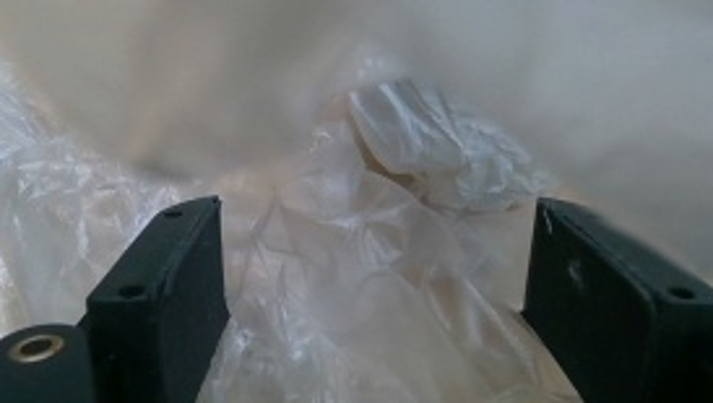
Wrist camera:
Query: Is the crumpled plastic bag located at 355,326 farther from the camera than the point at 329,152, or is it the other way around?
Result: the point at 329,152
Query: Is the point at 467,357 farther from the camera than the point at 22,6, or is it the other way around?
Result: the point at 22,6
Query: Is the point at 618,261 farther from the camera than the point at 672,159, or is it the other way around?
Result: the point at 672,159
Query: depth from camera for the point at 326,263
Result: 98 mm
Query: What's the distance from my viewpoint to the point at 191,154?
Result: 114 mm
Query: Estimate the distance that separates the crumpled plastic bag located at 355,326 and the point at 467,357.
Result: 19 mm
